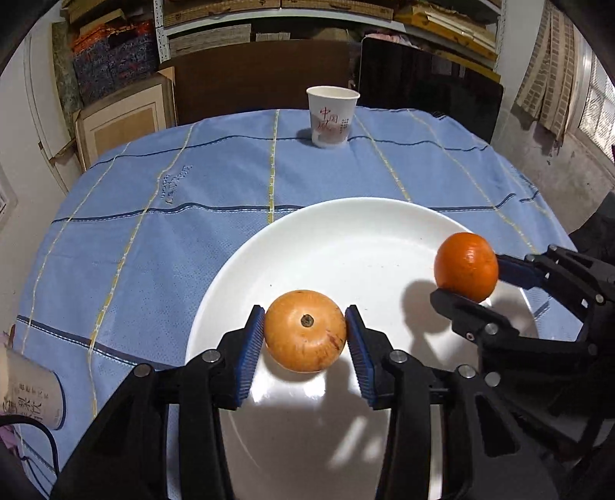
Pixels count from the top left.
Estimate the camera's range to the blue checked tablecloth located at <173, 250>.
Answer: 19.6 centimeters
From the camera's point of view, is the paper cup located at <333, 115> more than 60 centimeters away?
Answer: no
How far off is the white plate located at <346, 239> from whoever took this picture?
Answer: 18.4 centimeters
How far would I have to move to get from the yellow-orange round fruit located at <306, 335> to the white plate located at <346, 239> in a straight line?
Answer: 10.0 centimeters
Is the separation between the orange located at <466, 266> and the camera under 20 centimeters?
Answer: yes
Find the distance between the yellow-orange round fruit located at <306, 335> and the camera.
Answer: 10.3 centimeters
Find which of point <182, 72> and point <197, 300> lies farther from the camera.
Answer: point <182, 72>
How far are the orange located at <466, 266> and the paper cup located at <333, 115> from each other?
Answer: 25.2 centimeters
